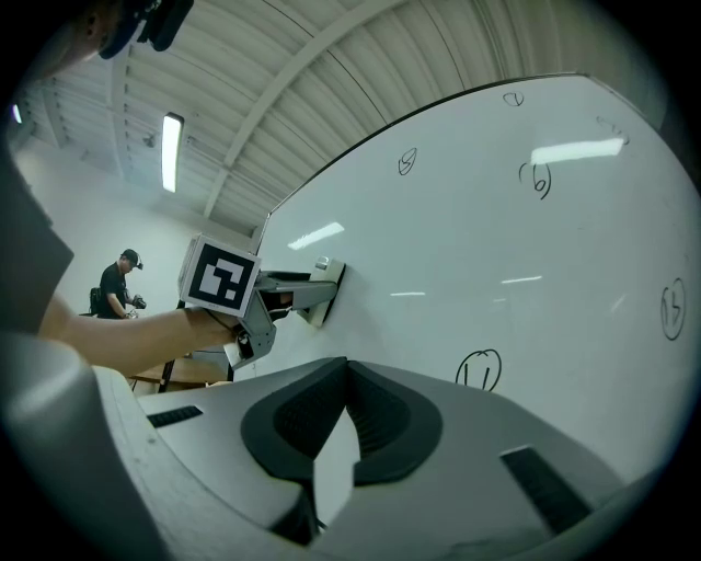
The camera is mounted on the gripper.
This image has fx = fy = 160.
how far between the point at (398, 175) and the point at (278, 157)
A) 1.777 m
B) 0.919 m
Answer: A)
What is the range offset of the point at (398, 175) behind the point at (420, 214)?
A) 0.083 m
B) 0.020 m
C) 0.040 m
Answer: C)
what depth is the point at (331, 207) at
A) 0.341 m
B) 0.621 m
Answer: A)
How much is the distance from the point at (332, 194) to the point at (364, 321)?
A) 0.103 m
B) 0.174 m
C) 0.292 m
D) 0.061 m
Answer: C)
